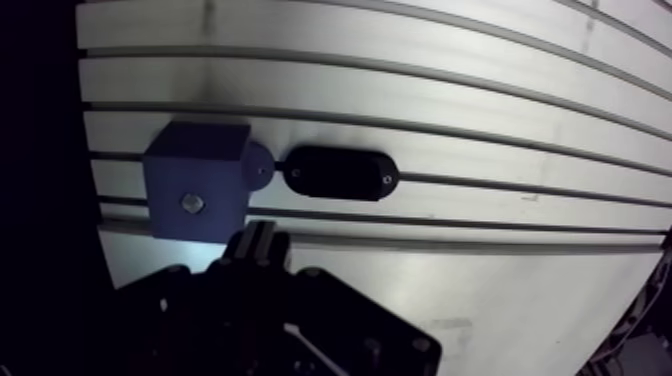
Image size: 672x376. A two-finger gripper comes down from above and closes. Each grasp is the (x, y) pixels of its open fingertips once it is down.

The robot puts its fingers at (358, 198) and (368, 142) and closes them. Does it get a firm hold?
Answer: Yes

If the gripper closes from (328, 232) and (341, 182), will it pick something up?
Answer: No

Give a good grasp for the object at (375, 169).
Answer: [[343, 205], [347, 135]]

